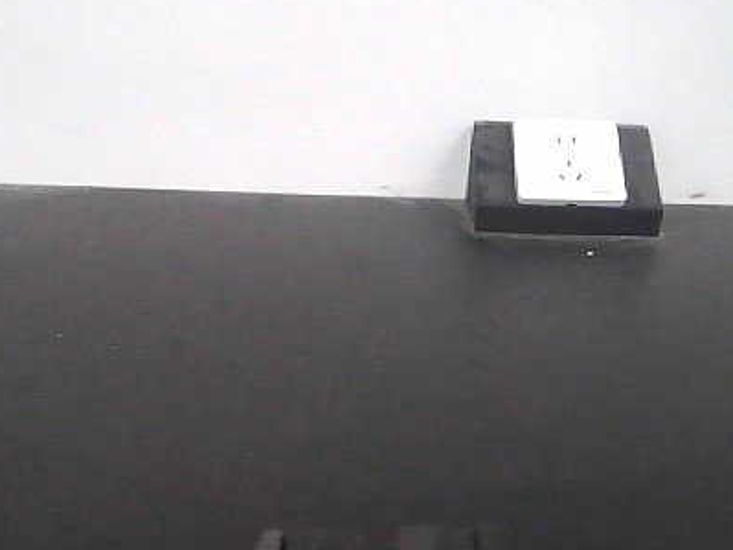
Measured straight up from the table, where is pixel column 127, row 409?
about 0.0 inches
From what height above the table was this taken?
about 9.4 inches
